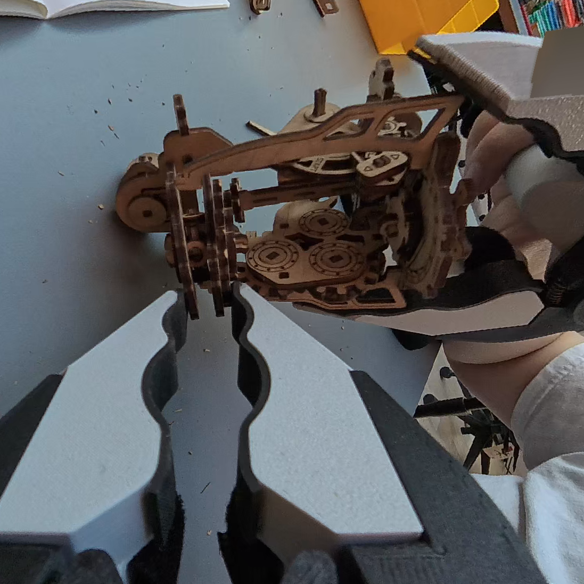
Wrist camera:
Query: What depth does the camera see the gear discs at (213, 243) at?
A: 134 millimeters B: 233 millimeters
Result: A
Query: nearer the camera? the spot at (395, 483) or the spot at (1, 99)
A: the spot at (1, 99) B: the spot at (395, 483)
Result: B
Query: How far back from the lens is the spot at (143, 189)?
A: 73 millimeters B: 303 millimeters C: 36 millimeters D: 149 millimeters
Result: D
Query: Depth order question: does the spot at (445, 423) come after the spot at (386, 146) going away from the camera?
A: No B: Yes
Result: B
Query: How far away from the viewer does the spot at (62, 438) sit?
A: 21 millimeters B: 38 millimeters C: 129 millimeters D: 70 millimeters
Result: D
